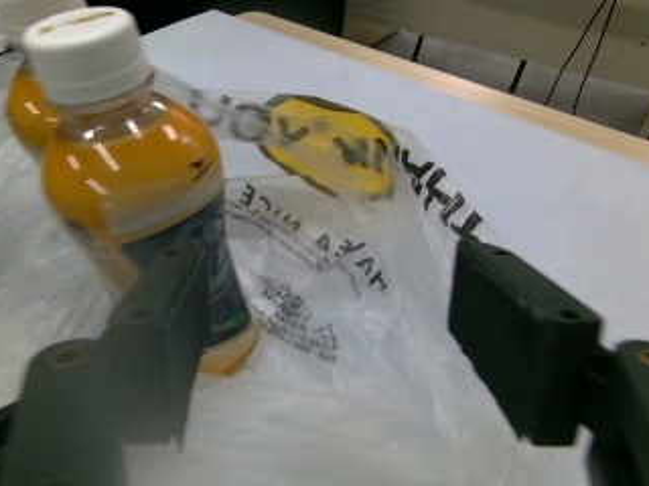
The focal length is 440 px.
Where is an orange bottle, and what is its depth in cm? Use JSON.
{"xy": [132, 171], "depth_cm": 13.3}
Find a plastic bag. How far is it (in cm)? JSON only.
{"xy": [355, 403], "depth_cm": 20.7}
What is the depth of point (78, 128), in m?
0.133
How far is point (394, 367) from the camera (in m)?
0.218
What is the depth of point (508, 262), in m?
0.088
